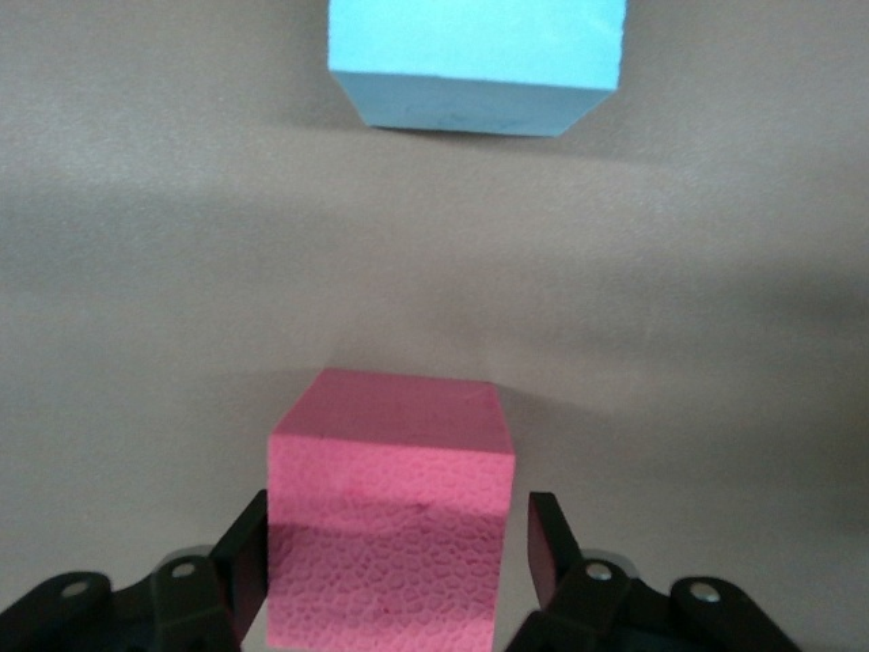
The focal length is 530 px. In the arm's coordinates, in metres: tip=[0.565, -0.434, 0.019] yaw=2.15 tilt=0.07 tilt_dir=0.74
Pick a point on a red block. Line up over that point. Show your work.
Red block: at (393, 516)
Where the gripper would land: (405, 530)
Offset right in the picture ≈ 0.000 m
Offset up in the picture ≈ 0.023 m
Picture right, in the arm's axes = (cos(yaw), sin(yaw)) = (cos(2.15), sin(2.15)) = (-0.547, 0.837)
Picture up, in the arm's axes = (-sin(yaw), cos(yaw)) = (-0.837, -0.547)
Move = offset right × picture right + offset up × picture up = 0.000 × (-0.547, 0.837) + 0.023 × (-0.837, -0.547) = (-0.019, -0.013) m
Goal = tip + move = (0.565, -0.434) + (-0.019, -0.013) = (0.546, -0.447) m
Length of the move = √((-0.019)² + (-0.013)²) = 0.023 m
Already lined up (within 0.02 m)? 0.023 ≥ 0.02, so no
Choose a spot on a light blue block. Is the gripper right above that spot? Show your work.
Light blue block: at (475, 61)
Where the gripper would land: (405, 530)
Offset right in the picture ≈ 0.021 m
Offset up in the picture ≈ 0.125 m
Picture right, in the arm's axes = (cos(yaw), sin(yaw)) = (cos(2.15), sin(2.15)) = (-0.547, 0.837)
Picture up, in the arm's axes = (-sin(yaw), cos(yaw)) = (-0.837, -0.547)
Move = offset right × picture right + offset up × picture up = 0.021 × (-0.547, 0.837) + 0.125 × (-0.837, -0.547) = (-0.116, -0.051) m
Goal = tip + move = (0.565, -0.434) + (-0.116, -0.051) = (0.449, -0.485) m
Length of the move = √((-0.116)² + (-0.051)²) = 0.127 m
Lined up (within 0.02 m)? 0.127 ≥ 0.02, so no
